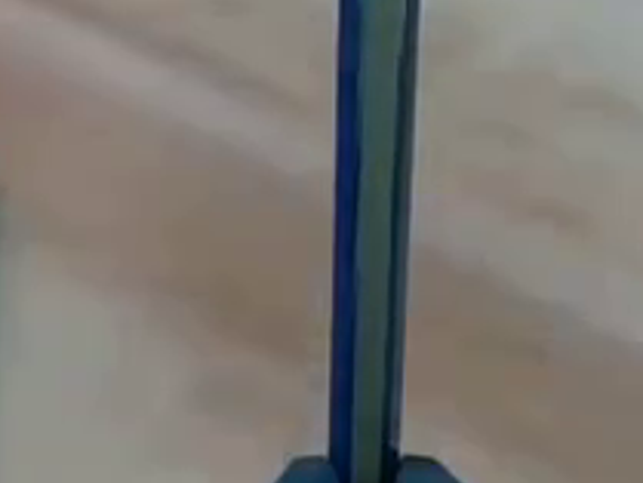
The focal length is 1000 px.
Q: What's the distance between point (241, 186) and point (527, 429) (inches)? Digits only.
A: 2.9
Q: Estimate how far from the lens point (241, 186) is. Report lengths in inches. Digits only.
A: 7.6
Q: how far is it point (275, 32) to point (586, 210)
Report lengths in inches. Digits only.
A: 2.6
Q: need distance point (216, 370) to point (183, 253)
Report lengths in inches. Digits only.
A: 0.9
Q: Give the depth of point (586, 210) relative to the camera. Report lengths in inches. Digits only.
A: 7.4
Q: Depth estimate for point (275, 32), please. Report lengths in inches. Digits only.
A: 7.5
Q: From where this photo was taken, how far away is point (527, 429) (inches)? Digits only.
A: 7.6
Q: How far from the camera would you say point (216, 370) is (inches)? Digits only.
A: 7.7
